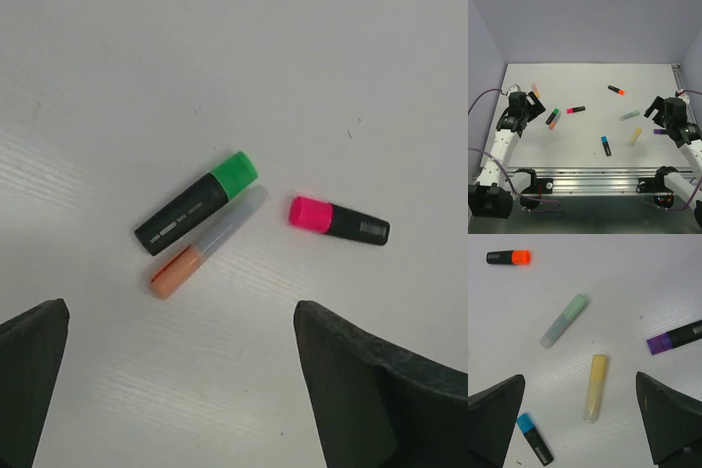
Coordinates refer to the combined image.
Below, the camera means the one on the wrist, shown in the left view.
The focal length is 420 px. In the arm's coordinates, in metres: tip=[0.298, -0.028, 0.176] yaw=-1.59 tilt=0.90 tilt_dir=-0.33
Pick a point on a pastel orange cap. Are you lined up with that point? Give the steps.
Pastel orange cap: at (174, 274)
Spot straight below the gripper: (105, 274)
Gap right in the picture ≈ 0.045 m
Gap up in the picture ≈ 0.000 m
Picture right, in the arm's axes = (cos(yaw), sin(yaw)) = (cos(-1.59), sin(-1.59)) = (-0.019, -1.000)
Picture up, in the arm's axes = (-sin(yaw), cos(yaw)) = (1.000, -0.019)
Move = gap right × picture right + gap up × picture up = 0.045 × (-0.019, -1.000) + 0.000 × (1.000, -0.019) = (-0.001, -0.045) m
Target = tip + move = (0.298, -0.028) + (-0.001, -0.045) = (0.297, -0.073) m
Length of the move = √((-0.001)² + (-0.045)²) = 0.045 m
Lined up (within 0.02 m)? 0.045 ≥ 0.02, so no
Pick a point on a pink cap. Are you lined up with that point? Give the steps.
Pink cap: at (308, 212)
Spot straight below the gripper: (105, 274)
Gap right in the picture ≈ 0.163 m
Gap up in the picture ≈ 0.047 m
Picture right, in the arm's axes = (cos(yaw), sin(yaw)) = (cos(-1.59), sin(-1.59)) = (-0.019, -1.000)
Picture up, in the arm's axes = (-sin(yaw), cos(yaw)) = (1.000, -0.019)
Move = gap right × picture right + gap up × picture up = 0.163 × (-0.019, -1.000) + 0.047 × (1.000, -0.019) = (0.044, -0.164) m
Target = tip + move = (0.298, -0.028) + (0.044, -0.164) = (0.342, -0.192) m
Length of the move = √(0.044² + (-0.164)²) = 0.170 m
Lined up (within 0.02 m)? 0.170 ≥ 0.02, so no
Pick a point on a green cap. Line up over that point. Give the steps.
Green cap: at (234, 170)
Spot straight below the gripper: (105, 274)
Gap right in the picture ≈ 0.094 m
Gap up in the picture ≈ 0.077 m
Picture right, in the arm's axes = (cos(yaw), sin(yaw)) = (cos(-1.59), sin(-1.59)) = (-0.019, -1.000)
Picture up, in the arm's axes = (-sin(yaw), cos(yaw)) = (1.000, -0.019)
Move = gap right × picture right + gap up × picture up = 0.094 × (-0.019, -1.000) + 0.077 × (1.000, -0.019) = (0.075, -0.095) m
Target = tip + move = (0.298, -0.028) + (0.075, -0.095) = (0.373, -0.123) m
Length of the move = √(0.075² + (-0.095)²) = 0.121 m
Lined up to begin with (within 0.02 m)? 0.121 ≥ 0.02, so no
